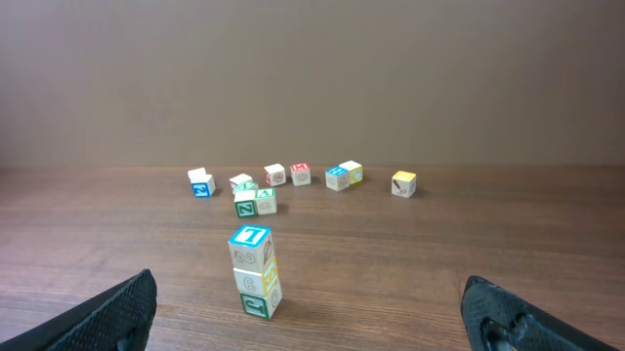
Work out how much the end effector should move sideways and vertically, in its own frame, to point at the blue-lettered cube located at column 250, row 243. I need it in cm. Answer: Left 5.3 centimeters / down 10.1 centimeters
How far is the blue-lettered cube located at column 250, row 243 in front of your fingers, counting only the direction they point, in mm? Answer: 158 millimeters
